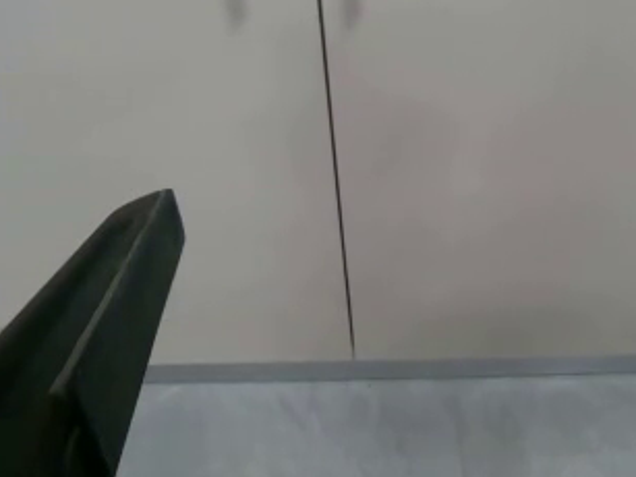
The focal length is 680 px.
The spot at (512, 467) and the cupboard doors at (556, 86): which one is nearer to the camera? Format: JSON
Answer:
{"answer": "cupboard doors at (556, 86)"}
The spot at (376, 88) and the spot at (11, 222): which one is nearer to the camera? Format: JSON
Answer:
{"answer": "spot at (376, 88)"}
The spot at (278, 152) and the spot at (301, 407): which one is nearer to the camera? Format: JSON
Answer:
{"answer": "spot at (278, 152)"}
